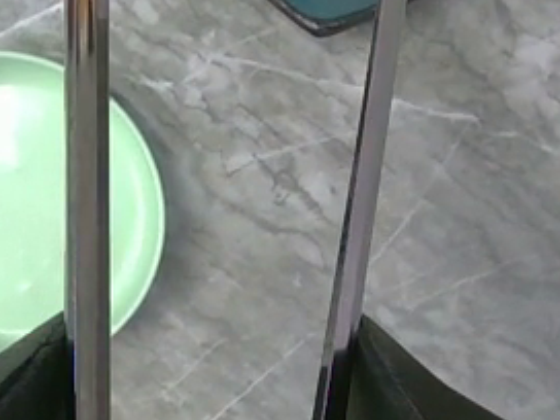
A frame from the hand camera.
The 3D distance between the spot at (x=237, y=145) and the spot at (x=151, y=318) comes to 3 in.
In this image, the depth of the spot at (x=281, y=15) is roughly 11 in.
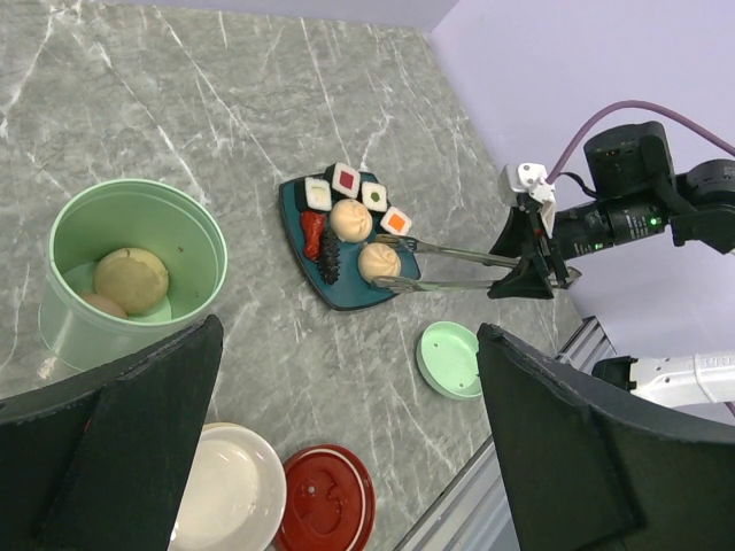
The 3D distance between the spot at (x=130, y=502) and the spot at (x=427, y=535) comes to 20 in.
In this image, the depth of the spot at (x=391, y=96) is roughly 31 in.
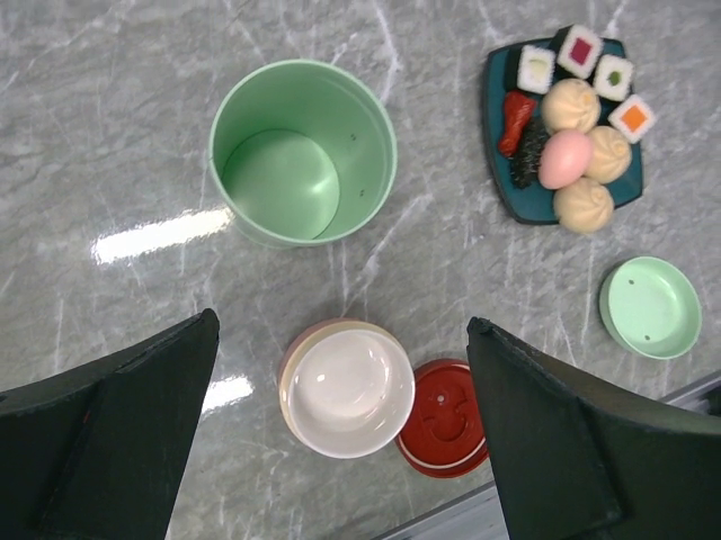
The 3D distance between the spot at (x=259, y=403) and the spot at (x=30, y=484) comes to 14 in.
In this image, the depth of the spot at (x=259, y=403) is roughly 16 in.
